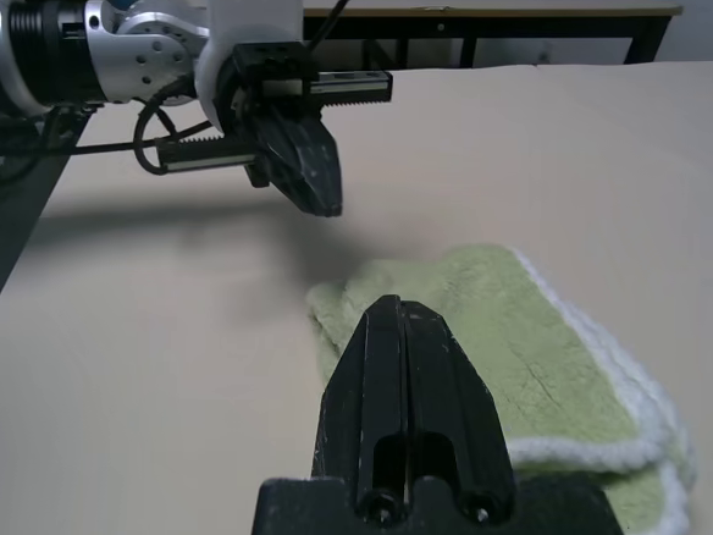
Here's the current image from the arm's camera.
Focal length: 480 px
Estimate how far the surface at column 133, row 479 lies from the surface at column 448, row 428 in the physical scene. [inches] Answer: 7.2 inches
Is the surface at column 100, row 425 nearer to the point the photo was taken from than the surface at column 448, row 428? Answer: No
Which one is closer to the lens, the surface at column 524, row 511 or the surface at column 133, row 479, in this image? Answer: The surface at column 524, row 511
